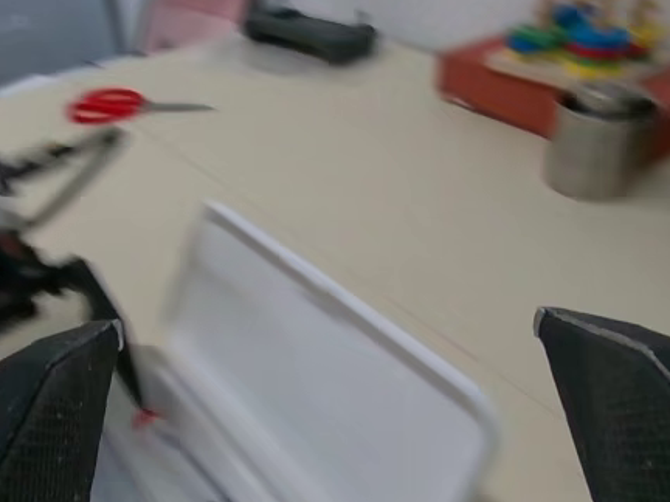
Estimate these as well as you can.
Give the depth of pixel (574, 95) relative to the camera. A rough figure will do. 0.52 m
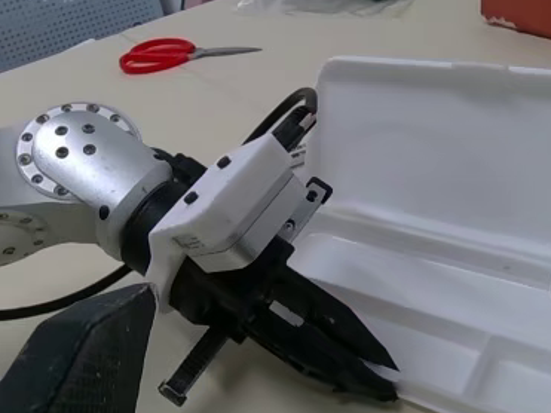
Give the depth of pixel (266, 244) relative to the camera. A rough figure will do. 0.24 m
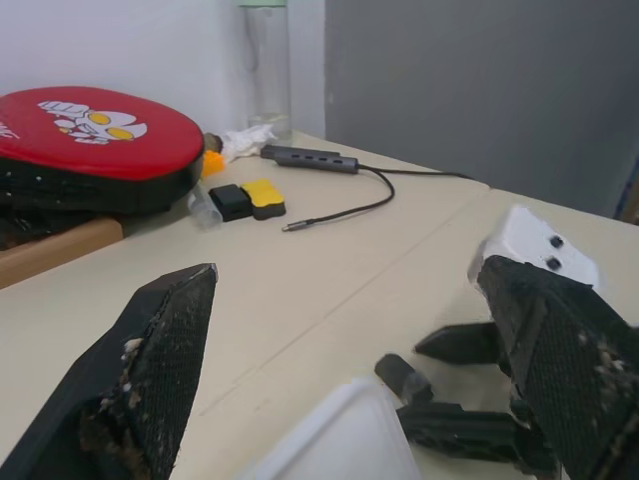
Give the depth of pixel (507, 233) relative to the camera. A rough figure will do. 0.17 m
